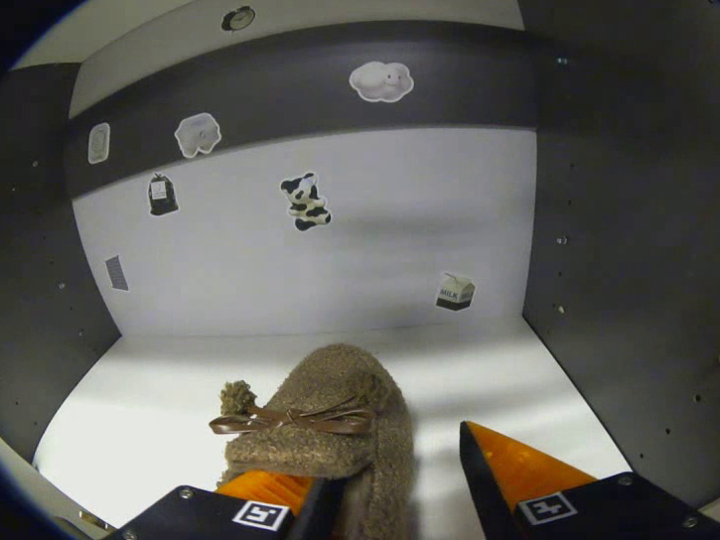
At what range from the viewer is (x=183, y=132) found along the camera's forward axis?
0.230 m

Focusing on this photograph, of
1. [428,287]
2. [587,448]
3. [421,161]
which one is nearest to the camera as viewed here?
[587,448]

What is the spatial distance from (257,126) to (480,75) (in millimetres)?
193

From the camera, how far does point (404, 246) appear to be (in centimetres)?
28.7

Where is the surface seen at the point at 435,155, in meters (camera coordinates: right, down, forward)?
(0.061, -0.110, 0.246)

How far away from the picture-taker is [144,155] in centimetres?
23.7

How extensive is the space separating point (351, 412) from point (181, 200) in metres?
0.261

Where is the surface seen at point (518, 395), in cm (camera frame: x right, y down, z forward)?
(12.3, 11.3, 20.9)

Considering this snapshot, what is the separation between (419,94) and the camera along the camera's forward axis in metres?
0.219

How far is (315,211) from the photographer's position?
0.892 feet

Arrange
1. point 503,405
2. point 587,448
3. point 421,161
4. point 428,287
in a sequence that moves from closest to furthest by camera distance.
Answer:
point 587,448
point 503,405
point 421,161
point 428,287

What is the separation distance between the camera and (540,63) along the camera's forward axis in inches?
7.12

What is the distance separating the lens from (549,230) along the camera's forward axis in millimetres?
241

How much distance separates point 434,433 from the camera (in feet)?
0.621

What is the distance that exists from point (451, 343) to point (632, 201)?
22.1cm

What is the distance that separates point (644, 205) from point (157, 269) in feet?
1.379

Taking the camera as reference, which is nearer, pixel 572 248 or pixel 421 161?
pixel 572 248

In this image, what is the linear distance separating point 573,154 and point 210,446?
14.68 inches

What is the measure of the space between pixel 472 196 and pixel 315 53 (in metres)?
0.199

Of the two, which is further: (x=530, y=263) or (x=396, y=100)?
(x=530, y=263)

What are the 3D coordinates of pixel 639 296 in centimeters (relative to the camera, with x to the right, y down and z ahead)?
(16.0, 1.6, 13.0)

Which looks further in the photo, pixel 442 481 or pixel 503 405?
pixel 503 405

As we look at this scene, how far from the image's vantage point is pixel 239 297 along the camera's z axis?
0.314 m
